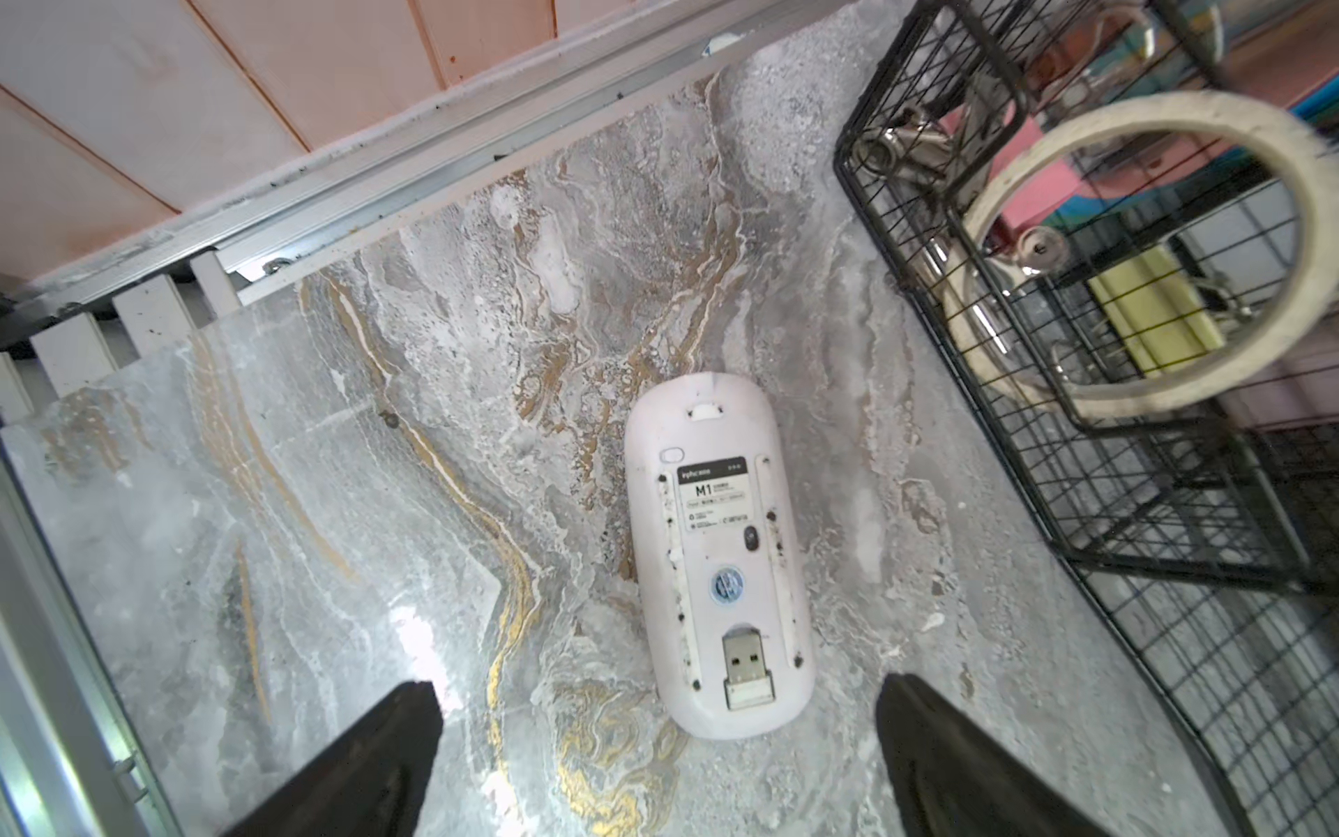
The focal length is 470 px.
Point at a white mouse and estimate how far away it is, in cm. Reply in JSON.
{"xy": [708, 498], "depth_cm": 14.8}
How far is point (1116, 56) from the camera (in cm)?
15.5
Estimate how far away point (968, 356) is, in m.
0.180
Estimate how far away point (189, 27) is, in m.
0.153
